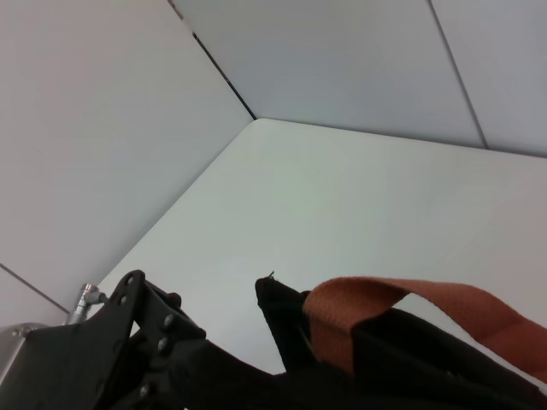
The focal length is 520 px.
Is the spot at pixel (371, 123) in front of the spot at pixel (42, 260), as seen from the camera? (yes/no) Answer: yes
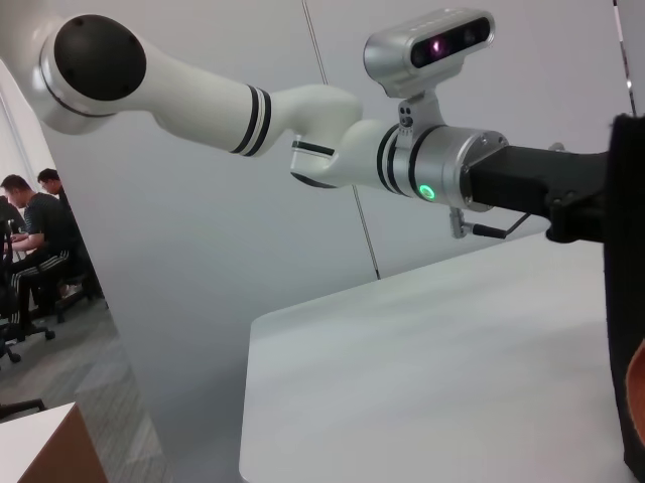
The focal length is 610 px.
Is the spot at pixel (138, 432) in front of the table at (423, 373), as seen from the camera? (yes/no) Answer: no
